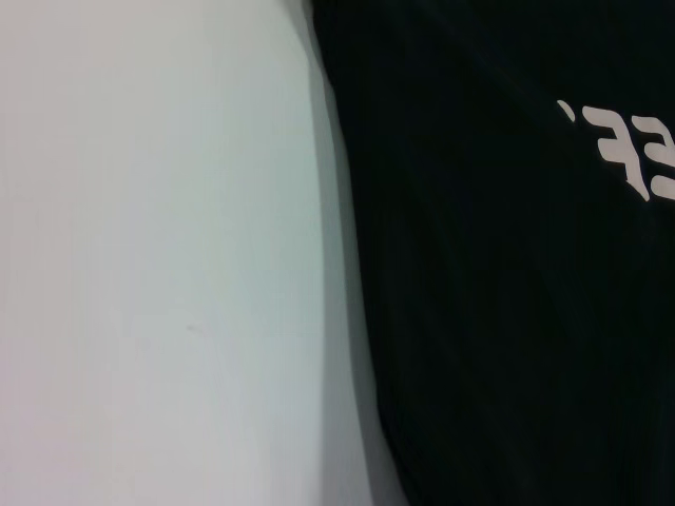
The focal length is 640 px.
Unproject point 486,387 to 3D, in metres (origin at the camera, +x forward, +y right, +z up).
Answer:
(0.226, 0.055, -0.046)

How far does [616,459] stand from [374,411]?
10.5 centimetres

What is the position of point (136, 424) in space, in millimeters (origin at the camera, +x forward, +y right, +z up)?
(169, -50, -44)

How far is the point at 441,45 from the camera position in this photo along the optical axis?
28.4 centimetres

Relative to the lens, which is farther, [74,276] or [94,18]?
[94,18]

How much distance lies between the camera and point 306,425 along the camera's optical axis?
0.630ft

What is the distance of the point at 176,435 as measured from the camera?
0.173 metres

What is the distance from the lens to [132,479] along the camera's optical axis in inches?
6.43

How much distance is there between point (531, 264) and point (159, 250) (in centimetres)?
14.6

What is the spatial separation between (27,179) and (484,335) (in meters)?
0.158

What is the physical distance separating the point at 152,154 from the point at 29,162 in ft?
0.116

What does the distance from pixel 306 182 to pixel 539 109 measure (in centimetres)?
13.7

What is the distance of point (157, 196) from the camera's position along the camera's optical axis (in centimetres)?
19.6

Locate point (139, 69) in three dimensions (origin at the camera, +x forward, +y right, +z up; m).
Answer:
(0.209, -0.062, 0.061)

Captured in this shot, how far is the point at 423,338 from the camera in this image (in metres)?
0.222

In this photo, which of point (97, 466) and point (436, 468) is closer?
point (97, 466)

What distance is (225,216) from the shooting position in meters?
0.205

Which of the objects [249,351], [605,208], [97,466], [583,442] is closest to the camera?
[97,466]

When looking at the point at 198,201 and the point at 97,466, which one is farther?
the point at 198,201

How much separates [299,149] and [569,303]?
0.124 m

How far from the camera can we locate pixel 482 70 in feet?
0.955

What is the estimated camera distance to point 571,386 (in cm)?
24.4

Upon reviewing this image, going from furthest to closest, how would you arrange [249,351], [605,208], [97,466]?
[605,208], [249,351], [97,466]
